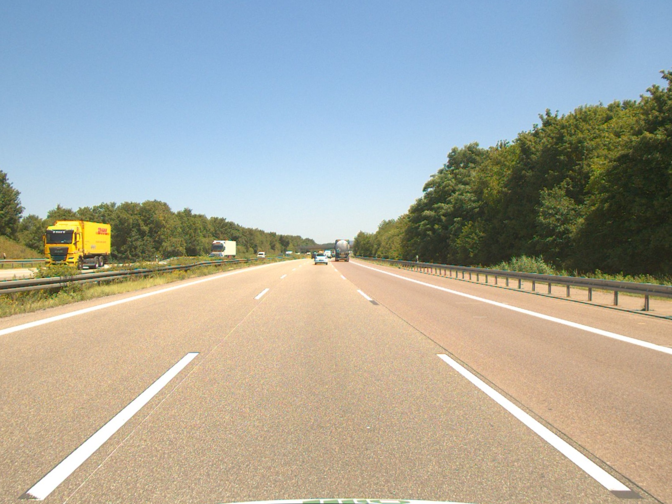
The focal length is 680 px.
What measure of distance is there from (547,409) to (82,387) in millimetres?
5006

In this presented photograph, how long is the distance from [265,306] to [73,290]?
7.26 m

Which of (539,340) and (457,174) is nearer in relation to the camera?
(539,340)

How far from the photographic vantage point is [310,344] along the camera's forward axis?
37.8 feet

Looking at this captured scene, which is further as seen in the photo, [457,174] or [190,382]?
[457,174]

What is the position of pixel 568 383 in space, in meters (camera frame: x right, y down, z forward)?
(2.82, 1.52, 8.30)

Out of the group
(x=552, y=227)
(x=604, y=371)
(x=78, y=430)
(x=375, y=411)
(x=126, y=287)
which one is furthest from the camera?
(x=552, y=227)

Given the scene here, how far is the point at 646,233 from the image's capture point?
37.1 meters

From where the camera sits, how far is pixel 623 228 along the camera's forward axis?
39.4 metres

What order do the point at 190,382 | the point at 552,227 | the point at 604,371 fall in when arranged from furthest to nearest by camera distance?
the point at 552,227 → the point at 604,371 → the point at 190,382

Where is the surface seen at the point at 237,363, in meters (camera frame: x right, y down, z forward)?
(-1.37, 1.46, 9.32)

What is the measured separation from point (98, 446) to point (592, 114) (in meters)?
64.7

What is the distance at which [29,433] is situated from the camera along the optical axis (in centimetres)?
567

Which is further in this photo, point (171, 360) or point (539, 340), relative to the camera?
point (539, 340)

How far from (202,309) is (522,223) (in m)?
43.7

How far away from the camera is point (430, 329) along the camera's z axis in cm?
1401

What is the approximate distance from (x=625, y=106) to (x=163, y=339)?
72.5 m

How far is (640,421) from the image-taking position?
6.48 m

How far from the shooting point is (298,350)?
10.8 metres

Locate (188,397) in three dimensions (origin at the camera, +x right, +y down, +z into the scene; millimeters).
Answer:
(-1576, 1484, 7206)

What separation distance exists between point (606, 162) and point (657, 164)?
247 inches

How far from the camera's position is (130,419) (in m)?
6.20

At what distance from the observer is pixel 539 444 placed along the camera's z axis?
5701mm
